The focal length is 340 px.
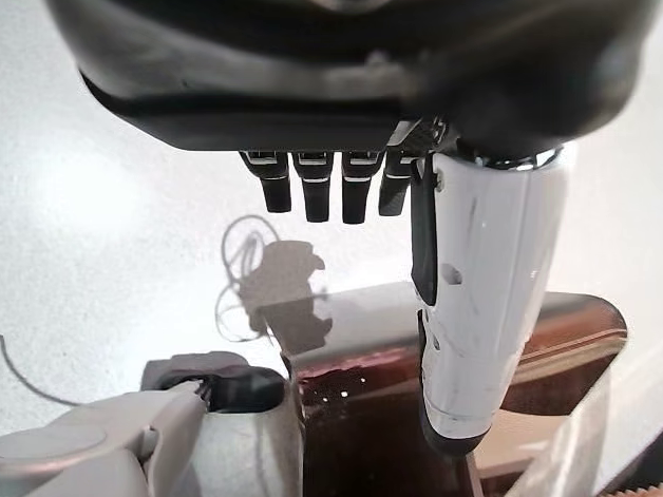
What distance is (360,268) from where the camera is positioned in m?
0.571

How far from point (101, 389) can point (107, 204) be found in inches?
10.08

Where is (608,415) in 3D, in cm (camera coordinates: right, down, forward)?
(52.5, 31.6, 63.5)

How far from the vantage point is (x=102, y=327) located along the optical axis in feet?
1.535

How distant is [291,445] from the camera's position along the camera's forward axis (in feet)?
1.594

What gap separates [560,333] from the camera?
0.242 meters

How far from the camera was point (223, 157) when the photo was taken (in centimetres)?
56.4

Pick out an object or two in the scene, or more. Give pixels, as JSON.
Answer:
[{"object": "thin white cord", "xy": [241, 269]}]

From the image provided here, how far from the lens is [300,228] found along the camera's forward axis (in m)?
0.564

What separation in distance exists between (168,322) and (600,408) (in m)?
0.776

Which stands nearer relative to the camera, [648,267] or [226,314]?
[226,314]

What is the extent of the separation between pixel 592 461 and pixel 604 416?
84 millimetres

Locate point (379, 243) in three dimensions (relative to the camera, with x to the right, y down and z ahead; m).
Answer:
(0.083, -0.009, 0.590)

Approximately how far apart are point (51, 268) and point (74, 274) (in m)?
0.030

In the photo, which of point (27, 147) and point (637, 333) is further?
point (637, 333)

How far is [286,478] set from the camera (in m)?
0.476

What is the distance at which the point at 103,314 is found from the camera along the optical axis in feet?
1.547
